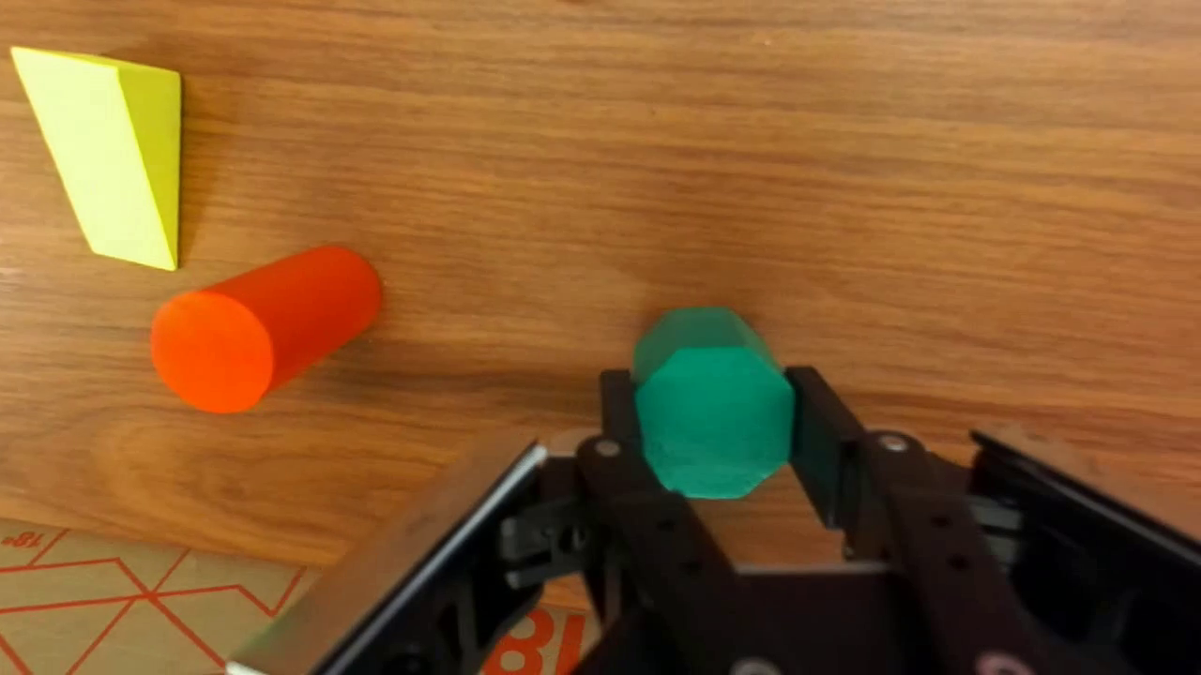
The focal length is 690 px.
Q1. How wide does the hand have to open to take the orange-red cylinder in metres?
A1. Roughly 0.030 m.

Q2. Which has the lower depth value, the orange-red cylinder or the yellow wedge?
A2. The orange-red cylinder.

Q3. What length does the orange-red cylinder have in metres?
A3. Roughly 0.070 m.

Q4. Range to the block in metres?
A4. Roughly 0.162 m.

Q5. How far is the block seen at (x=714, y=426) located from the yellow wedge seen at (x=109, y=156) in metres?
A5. Roughly 0.191 m.

